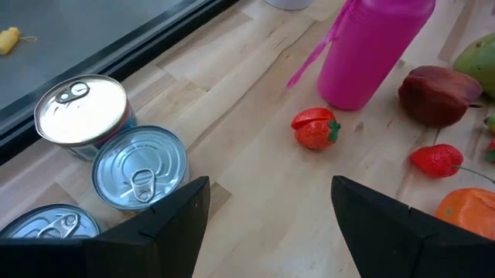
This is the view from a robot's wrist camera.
- left-right and up-down from the tool axis to the green fruit located at column 475, row 61: Right 11.1 inches, then up 1.7 inches.
- the bottle located at column 377, row 26 vert. offset from the gripper axis, wrist cam: Up 3.0 inches.
- TCP approach distance the bottle located at column 377, row 26: 5.6 inches.
- left/right shift for the orange pepper-like fruit located at column 466, row 208: Right 7.0 inches.
- the orange pepper-like fruit located at column 466, row 208 distance from viewpoint: 8.5 inches.
